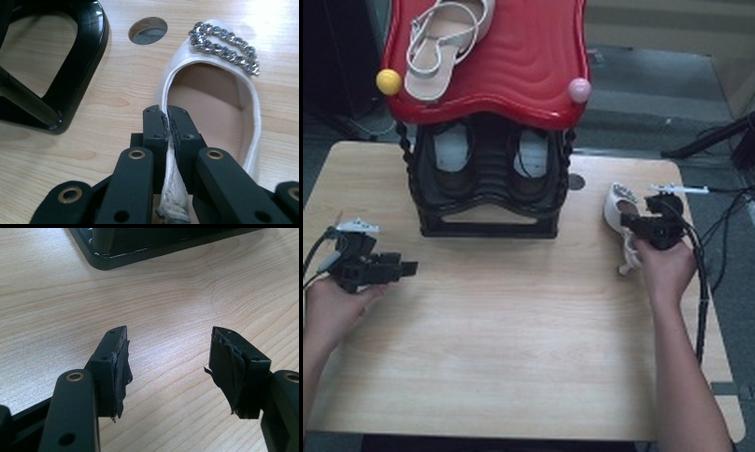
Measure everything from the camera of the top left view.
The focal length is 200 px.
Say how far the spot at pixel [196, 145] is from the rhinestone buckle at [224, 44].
Close to 9.8cm.
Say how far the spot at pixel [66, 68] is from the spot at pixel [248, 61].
Close to 19.0cm.
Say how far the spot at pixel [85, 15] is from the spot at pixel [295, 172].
Close to 29.3cm.
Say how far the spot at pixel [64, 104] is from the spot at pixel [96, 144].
Close to 5.5cm.
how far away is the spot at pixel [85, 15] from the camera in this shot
I'd say 27.7cm.
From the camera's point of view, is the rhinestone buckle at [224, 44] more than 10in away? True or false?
False
